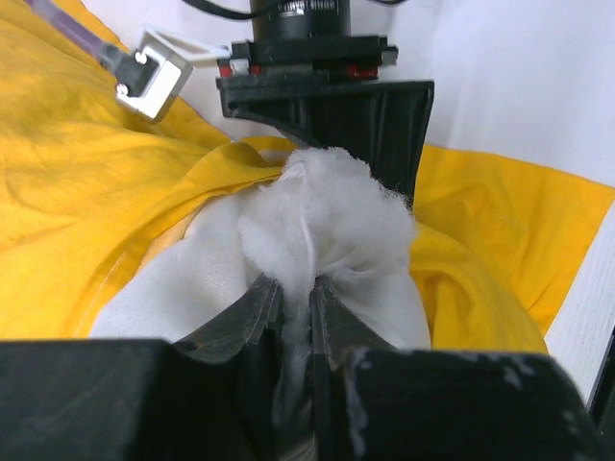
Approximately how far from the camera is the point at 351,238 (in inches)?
5.12

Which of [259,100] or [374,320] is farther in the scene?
[259,100]

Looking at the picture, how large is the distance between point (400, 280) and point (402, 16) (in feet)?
0.778

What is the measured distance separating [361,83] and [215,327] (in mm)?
142

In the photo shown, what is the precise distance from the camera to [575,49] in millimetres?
259

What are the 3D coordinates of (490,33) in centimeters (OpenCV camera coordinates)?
(13.1, -14.7, 27.1)

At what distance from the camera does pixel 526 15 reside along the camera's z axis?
0.265m

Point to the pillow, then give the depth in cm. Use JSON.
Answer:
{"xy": [332, 216], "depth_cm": 12.7}

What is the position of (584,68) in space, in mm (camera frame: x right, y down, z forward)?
(190, -115, 259)

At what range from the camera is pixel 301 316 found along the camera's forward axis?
0.313 feet

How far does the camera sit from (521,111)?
0.888 feet

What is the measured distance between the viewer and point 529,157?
0.891 feet

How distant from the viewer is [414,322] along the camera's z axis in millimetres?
136

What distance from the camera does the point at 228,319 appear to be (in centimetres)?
9.2

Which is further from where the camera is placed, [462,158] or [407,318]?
[462,158]

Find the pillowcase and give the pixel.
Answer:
(86, 182)

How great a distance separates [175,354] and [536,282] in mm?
300

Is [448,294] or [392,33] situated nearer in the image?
[448,294]

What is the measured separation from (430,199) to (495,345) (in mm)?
118
